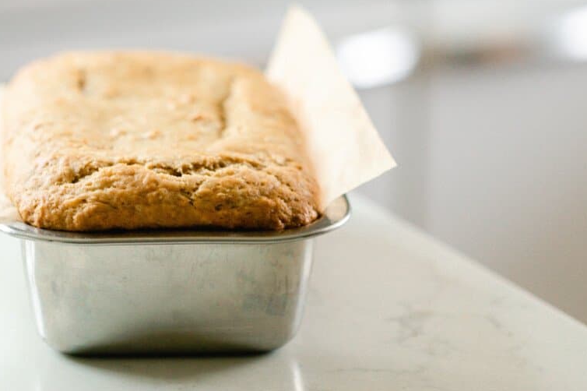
Straight-line distance, the loaf of bread located at <153, 145> to the metal loaf pan located at <170, 287>: 0.06 meters.
Looking through the camera, the spot at <462, 202> is about 1.23 meters away.
From the viewpoint of this photo, the spot at <400, 245> is 0.63 meters away.
The camera is separated from the metal loaf pan by 0.50 meters.
Relative to the camera, the loaf of bread located at <153, 145> sits at a depth of 0.54 meters.
In this image, the depth of the spot at <111, 168> is roughly 0.51 meters.
In this image, the depth of the spot at <202, 1> is roughly 1.22 meters.
The vector from the spot at <400, 245> to the spot at <202, 1> has a length of 0.62 meters.
